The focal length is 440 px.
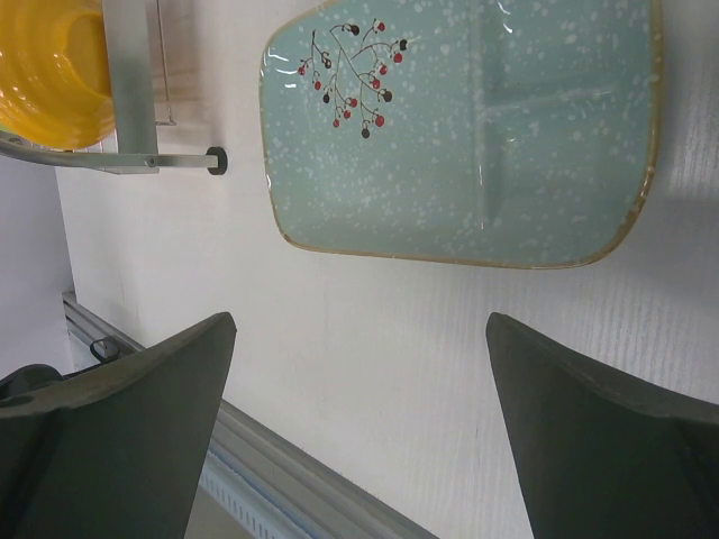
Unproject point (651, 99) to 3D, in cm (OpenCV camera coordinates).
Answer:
(10.0, -6.1, 15.0)

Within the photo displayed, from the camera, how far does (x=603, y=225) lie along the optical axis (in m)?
0.17

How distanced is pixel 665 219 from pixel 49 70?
0.36 meters

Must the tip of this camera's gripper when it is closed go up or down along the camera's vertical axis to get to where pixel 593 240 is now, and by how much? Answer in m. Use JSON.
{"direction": "up", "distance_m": 0.031}

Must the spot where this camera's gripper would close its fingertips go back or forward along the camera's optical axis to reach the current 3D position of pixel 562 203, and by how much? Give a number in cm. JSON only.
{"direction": "forward", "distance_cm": 3.4}

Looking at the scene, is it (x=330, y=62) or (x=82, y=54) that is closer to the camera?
(x=330, y=62)

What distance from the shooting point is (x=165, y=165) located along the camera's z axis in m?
0.34

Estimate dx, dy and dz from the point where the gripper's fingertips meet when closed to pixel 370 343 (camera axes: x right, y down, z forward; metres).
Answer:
(0.008, 0.027, 0.143)

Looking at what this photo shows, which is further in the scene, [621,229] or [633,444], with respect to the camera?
[621,229]

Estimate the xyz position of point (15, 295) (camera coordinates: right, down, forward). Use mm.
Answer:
(-569, 34, 714)

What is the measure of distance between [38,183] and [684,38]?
2.751 feet

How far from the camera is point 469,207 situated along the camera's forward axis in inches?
8.48

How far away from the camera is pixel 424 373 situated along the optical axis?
26.6 centimetres

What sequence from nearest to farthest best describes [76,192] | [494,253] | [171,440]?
[171,440]
[494,253]
[76,192]

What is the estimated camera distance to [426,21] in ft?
0.69

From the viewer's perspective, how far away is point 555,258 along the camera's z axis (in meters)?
0.18

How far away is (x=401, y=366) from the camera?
277 mm

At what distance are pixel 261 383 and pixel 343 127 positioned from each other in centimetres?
24.0

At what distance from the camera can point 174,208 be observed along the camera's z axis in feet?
1.45

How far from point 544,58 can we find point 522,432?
0.491 feet

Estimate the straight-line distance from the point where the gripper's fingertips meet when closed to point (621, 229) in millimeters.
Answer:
105

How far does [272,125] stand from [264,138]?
10 mm

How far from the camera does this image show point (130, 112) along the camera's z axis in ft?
1.04

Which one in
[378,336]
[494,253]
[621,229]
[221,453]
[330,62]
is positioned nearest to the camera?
[621,229]

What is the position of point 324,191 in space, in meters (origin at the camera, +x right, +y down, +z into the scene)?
(-0.024, -0.054, 0.283)

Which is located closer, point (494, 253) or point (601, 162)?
point (601, 162)

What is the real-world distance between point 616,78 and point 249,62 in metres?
0.25
